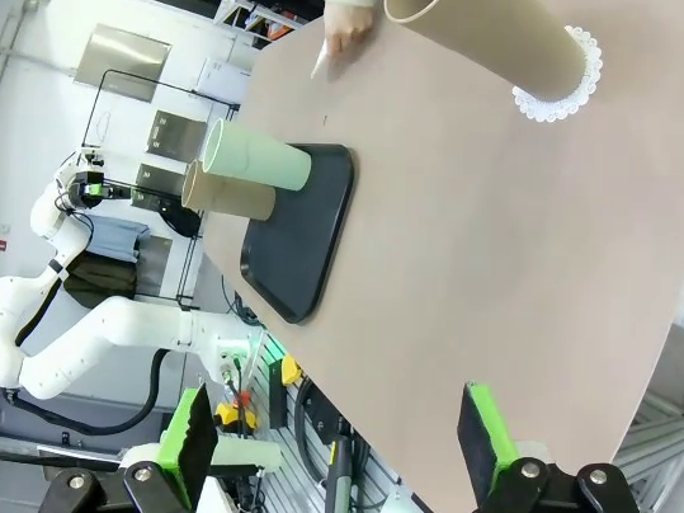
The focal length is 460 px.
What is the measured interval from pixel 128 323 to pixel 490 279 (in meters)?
0.865

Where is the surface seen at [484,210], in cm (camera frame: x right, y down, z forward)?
(12.9, -4.2, 40.4)

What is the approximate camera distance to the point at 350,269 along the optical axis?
56.8 cm

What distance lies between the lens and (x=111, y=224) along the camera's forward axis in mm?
3955

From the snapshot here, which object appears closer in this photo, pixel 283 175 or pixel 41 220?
pixel 283 175

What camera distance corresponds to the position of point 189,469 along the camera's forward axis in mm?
110

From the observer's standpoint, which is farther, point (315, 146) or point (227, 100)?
point (227, 100)

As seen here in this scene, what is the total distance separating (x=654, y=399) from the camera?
0.953 metres

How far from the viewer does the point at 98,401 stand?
4.282 m

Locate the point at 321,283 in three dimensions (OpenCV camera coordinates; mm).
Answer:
(-27, 37, 617)

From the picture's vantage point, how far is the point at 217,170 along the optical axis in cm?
65.3

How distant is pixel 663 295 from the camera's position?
248 millimetres

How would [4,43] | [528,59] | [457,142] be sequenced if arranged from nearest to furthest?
[528,59] < [457,142] < [4,43]

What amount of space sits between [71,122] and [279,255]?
155.56 inches

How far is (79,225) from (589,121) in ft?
3.834

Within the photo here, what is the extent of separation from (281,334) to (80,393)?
459.0cm

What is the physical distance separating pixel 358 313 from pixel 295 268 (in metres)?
0.189

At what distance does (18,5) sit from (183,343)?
3.845 metres

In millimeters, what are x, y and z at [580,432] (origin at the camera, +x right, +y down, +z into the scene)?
(169, 122, 276)

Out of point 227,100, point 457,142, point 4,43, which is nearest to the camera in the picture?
point 457,142

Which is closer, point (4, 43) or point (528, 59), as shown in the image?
point (528, 59)

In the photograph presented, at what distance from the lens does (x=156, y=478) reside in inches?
3.64

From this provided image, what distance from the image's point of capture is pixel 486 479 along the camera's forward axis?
0.346 feet
